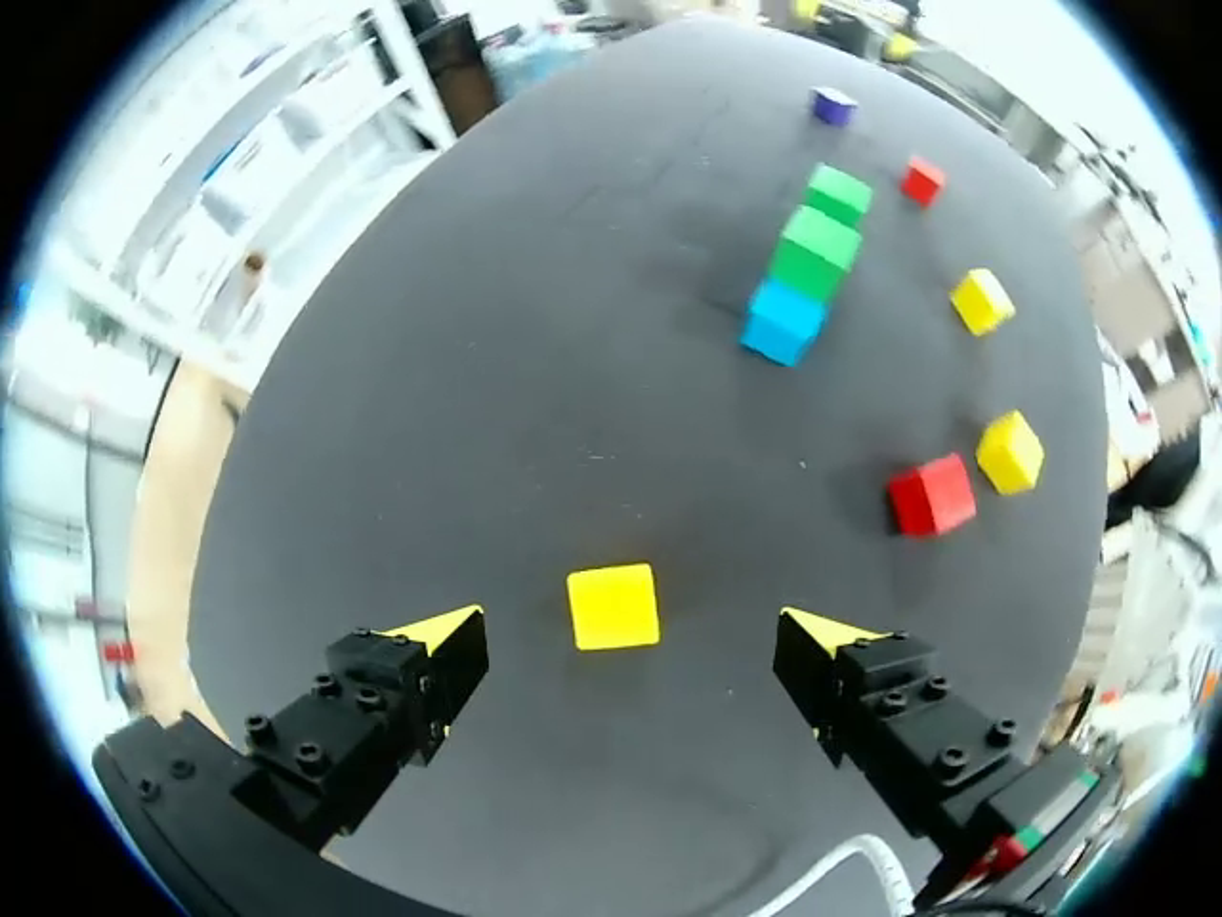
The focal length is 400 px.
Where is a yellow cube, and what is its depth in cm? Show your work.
Location: (613, 602)
Edges: (571, 613), (656, 602)
Size in the image = sqrt((656 - 571)**2 + (613 - 602)**2) = 86 px
True size ~ 3.3 cm
Distance = focal length * true size / size in the image = 400 * 3.3 / 86 = 15.3 cm
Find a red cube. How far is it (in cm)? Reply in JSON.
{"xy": [930, 495], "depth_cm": 14.4}
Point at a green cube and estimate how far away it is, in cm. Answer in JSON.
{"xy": [816, 249], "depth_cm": 13.9}
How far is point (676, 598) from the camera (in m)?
0.171
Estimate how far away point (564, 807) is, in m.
0.149
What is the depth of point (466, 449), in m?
0.193
